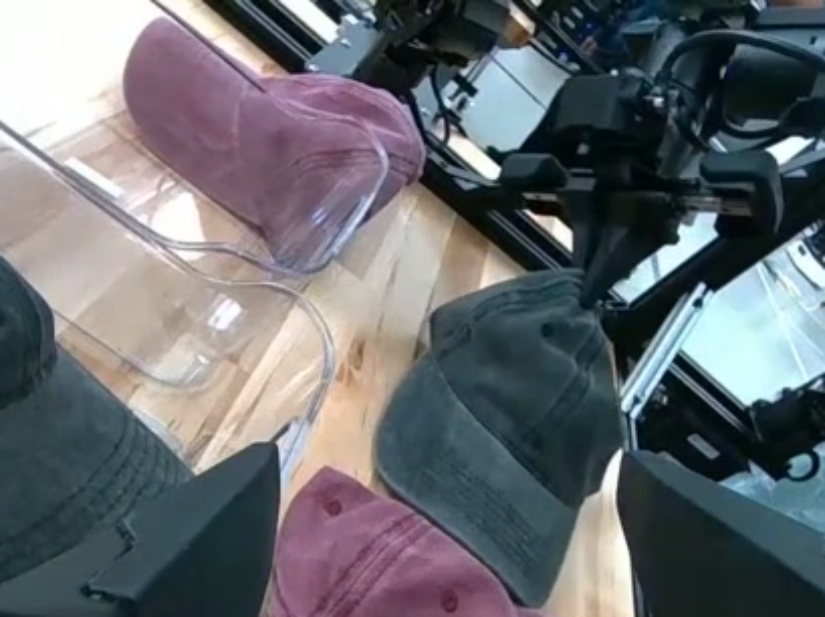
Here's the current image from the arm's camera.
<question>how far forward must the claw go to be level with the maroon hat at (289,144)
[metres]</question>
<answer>0.346 metres</answer>
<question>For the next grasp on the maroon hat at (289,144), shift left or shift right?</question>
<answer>left</answer>
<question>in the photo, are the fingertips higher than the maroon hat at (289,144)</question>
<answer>no</answer>
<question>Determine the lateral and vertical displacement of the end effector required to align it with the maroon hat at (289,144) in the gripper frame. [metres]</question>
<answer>left by 0.088 metres / up by 0.048 metres</answer>
